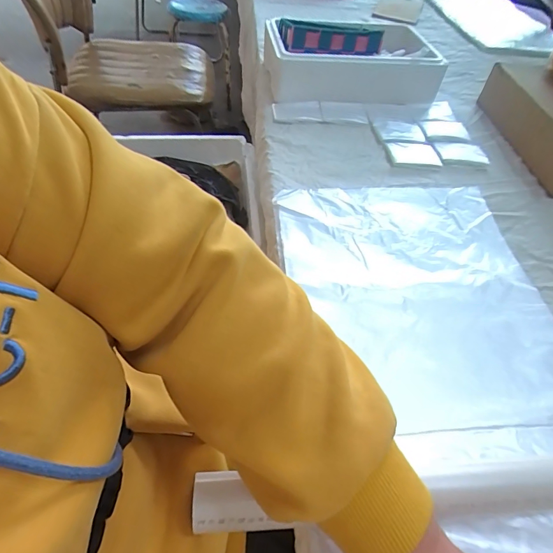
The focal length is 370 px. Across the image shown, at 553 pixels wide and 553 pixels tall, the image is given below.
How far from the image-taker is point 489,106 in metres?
0.693

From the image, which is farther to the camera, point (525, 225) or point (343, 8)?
point (343, 8)

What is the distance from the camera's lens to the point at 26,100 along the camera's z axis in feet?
0.586

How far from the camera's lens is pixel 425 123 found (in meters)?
0.677

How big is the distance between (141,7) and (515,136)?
231.9 cm

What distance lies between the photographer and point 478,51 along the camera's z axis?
2.896 ft

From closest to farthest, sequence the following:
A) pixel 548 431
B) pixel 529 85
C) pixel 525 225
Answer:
pixel 548 431 < pixel 525 225 < pixel 529 85

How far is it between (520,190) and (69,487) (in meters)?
0.672

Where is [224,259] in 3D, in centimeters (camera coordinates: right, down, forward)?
(-3.1, -1.0, 21.8)

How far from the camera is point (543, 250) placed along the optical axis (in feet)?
1.651

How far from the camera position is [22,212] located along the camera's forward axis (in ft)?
0.558

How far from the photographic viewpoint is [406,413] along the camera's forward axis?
0.345 m

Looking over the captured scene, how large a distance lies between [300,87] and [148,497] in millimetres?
764

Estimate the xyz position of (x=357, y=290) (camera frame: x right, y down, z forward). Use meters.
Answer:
(0.094, 0.017, 0.432)

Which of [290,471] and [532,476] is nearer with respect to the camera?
[290,471]

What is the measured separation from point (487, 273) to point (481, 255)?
0.028 m

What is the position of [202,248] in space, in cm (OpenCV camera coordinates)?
(-4.4, -1.6, 21.8)

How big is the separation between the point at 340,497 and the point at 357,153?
54.0 centimetres

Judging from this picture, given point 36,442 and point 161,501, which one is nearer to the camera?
point 36,442

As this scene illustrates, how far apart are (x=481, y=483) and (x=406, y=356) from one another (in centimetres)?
12.5

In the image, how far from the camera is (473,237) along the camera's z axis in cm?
49.3

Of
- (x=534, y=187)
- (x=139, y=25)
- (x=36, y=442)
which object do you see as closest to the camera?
(x=36, y=442)

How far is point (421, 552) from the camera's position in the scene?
205 mm
